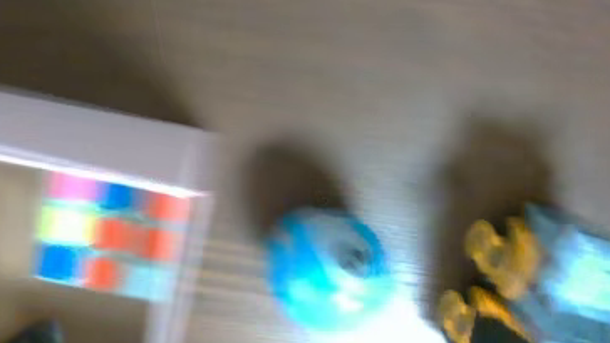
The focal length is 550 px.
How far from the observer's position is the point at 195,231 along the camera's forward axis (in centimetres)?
29.4

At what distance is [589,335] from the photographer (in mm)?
259

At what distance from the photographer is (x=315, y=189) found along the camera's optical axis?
0.297 metres

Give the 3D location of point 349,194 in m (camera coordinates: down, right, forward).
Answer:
(0.012, 0.023, 0.301)

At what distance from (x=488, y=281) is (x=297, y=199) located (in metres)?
0.119

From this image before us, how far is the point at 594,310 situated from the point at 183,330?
0.680ft

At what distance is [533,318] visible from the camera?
264mm

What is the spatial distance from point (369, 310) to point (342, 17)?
5.65 inches

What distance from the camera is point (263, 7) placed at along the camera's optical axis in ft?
0.878

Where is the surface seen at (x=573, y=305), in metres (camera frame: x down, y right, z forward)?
(0.059, 0.119, 0.257)

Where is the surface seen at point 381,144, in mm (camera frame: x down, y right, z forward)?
(-15, 40, 295)

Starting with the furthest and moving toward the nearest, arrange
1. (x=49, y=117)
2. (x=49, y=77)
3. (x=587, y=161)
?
(x=587, y=161)
(x=49, y=77)
(x=49, y=117)

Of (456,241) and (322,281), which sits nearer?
(322,281)

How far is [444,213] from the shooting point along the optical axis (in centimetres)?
31.1

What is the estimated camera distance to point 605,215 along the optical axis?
0.324 metres

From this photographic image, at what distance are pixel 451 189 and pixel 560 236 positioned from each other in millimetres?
60

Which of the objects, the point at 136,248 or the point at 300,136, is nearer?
the point at 136,248

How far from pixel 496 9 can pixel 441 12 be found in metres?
0.029

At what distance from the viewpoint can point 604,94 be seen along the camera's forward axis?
0.304m

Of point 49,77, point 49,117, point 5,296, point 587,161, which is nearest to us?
point 49,117

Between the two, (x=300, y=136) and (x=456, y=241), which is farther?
(x=456, y=241)

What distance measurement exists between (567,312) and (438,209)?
0.263 ft

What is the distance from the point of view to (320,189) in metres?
0.298
